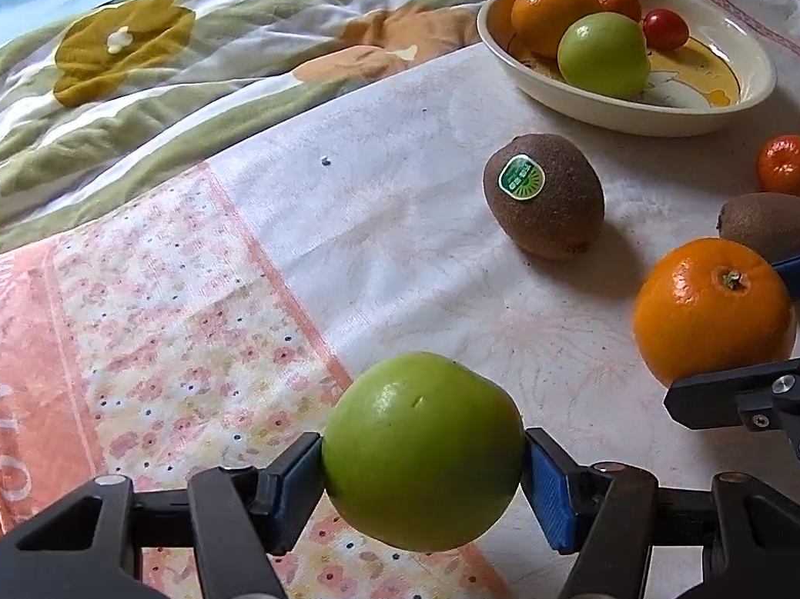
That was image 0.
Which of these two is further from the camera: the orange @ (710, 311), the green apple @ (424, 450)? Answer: orange
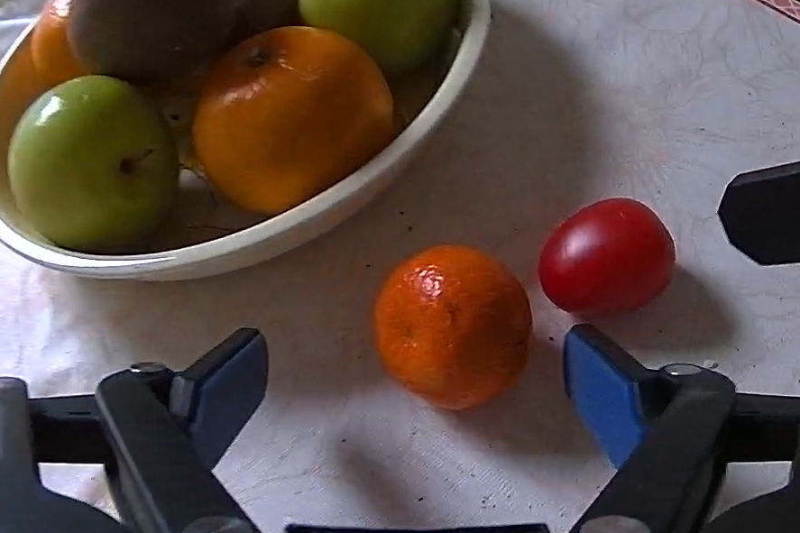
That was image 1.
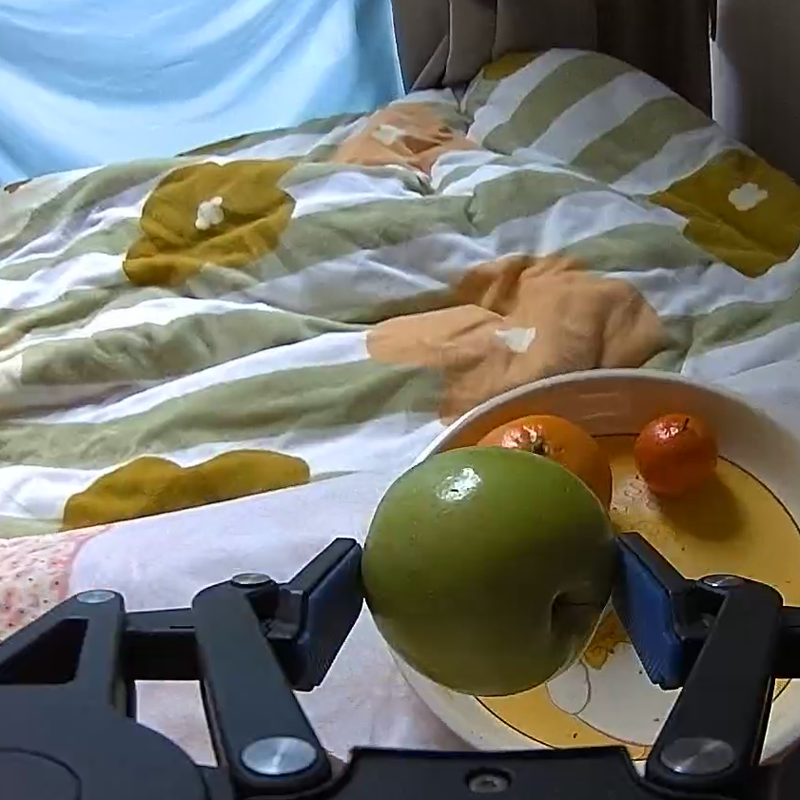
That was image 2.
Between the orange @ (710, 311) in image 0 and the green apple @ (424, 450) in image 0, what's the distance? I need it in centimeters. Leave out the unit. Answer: 9.9
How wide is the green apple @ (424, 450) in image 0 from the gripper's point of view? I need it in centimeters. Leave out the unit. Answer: 4.8
